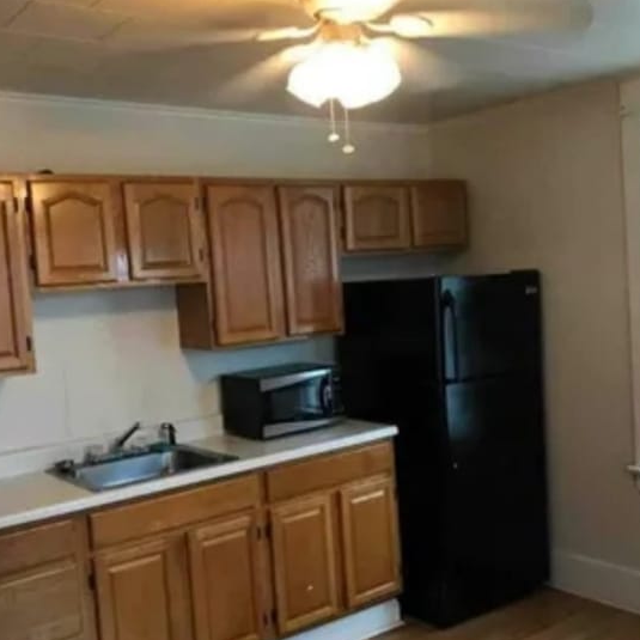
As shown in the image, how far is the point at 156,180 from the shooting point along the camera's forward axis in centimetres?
331

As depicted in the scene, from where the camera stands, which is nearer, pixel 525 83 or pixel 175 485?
pixel 175 485

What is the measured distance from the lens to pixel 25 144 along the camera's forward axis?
3.31 m

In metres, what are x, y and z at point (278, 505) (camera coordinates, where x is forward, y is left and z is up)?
(3.36, 0.16, -0.73)

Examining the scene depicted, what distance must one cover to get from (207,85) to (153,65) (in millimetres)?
374

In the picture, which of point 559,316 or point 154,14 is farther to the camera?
point 559,316

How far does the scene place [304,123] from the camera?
4100 mm

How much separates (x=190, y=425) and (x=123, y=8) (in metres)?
1.92

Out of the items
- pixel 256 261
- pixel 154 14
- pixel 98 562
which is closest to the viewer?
pixel 154 14

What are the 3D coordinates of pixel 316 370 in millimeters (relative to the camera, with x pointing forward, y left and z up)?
(3772, 16, -221)

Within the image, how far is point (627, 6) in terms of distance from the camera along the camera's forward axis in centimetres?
254

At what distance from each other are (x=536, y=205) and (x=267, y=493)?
1860 millimetres

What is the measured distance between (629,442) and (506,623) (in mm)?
963

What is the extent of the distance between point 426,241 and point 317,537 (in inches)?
60.4

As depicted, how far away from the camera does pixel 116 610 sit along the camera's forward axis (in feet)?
9.70

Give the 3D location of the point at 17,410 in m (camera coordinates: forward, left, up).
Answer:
(3.29, 1.16, -0.35)

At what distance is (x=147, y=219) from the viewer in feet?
10.8

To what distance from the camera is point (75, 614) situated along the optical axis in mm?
2865

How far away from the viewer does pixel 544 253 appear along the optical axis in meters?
4.00

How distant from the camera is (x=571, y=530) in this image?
13.1 feet

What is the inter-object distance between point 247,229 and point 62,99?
871mm

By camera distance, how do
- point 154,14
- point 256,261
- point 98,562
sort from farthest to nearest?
point 256,261 > point 98,562 > point 154,14

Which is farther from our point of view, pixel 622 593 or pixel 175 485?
pixel 622 593
